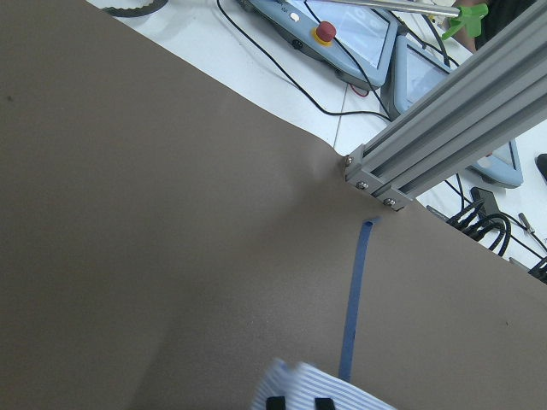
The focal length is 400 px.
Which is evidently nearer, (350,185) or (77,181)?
(77,181)

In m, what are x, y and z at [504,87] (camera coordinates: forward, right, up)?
(0.248, 0.144, 0.075)

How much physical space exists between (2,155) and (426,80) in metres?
0.690

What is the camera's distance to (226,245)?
27.9 cm

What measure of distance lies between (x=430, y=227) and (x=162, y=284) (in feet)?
0.905

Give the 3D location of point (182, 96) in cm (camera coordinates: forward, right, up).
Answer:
(31.9, -7.3, 8.9)

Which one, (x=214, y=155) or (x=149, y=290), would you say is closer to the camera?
(x=149, y=290)

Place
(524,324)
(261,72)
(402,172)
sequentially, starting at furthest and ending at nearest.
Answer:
(261,72) → (524,324) → (402,172)

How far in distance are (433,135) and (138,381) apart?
0.258 metres

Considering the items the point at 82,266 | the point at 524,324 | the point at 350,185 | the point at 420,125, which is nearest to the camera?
the point at 82,266

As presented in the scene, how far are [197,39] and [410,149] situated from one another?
12.98 inches

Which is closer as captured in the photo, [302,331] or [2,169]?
[2,169]

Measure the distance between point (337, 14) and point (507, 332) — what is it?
0.540m

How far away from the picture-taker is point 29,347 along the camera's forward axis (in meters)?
0.198

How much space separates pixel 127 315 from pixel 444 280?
28.8cm

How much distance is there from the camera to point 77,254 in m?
0.228

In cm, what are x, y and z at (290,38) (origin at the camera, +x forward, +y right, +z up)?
(60.1, 2.5, 25.6)

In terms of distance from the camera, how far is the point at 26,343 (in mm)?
198

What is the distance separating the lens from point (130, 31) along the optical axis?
0.324 meters

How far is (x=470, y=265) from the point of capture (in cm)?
40.7

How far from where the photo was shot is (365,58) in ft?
2.123

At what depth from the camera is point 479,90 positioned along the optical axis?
0.853ft

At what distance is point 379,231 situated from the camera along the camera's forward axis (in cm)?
36.2
